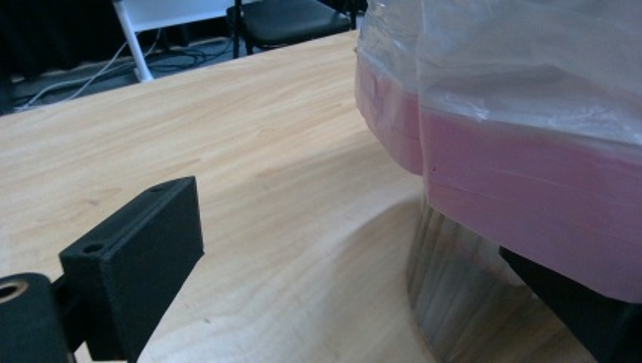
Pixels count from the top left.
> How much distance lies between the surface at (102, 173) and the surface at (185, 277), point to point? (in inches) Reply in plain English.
In the real scene, the surface at (102, 173) and the surface at (185, 277) are separated by 10.7 inches, point to point.
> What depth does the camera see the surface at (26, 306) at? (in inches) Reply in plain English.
The surface at (26, 306) lies at roughly 2.1 inches from the camera.
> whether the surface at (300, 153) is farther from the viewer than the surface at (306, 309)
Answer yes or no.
Yes.
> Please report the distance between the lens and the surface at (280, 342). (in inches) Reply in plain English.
Seen from the camera, the surface at (280, 342) lies at a depth of 7.7 inches.
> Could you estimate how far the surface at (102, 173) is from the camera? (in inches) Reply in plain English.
Relative to the camera, the surface at (102, 173) sits at a depth of 11.9 inches.
